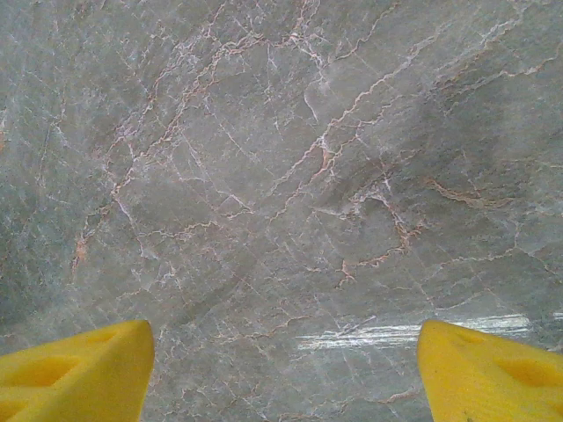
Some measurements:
What distance separates the surface at column 244, row 248 from the surface at column 47, row 247? Give it in centimetres. A rough figure will do. Say it as you would aloud.
Eighteen centimetres
Distance from camera to the surface at column 47, row 247 minus distance to the surface at column 214, row 190: what is it? Give it in centimetres. A rough figure will do. Say it as you would aloud.
Eight centimetres
Looking at this photo, would you say the surface at column 420, row 101 is nearer to the camera than the surface at column 196, row 38?
Yes
Can you tell if the surface at column 98, row 161 is more than 16 centimetres away from the camera?
Yes
Distance between the surface at column 214, row 190 and the surface at column 116, row 112 please
Give it in centimetres. A rough figure will do. Say it as you would aloud.
Eight centimetres
Where along the depth axis is the surface at column 244, row 248, counting from the camera? Give it in centimetres. A rough figure will do. Say it as you would aloud.
Eighteen centimetres
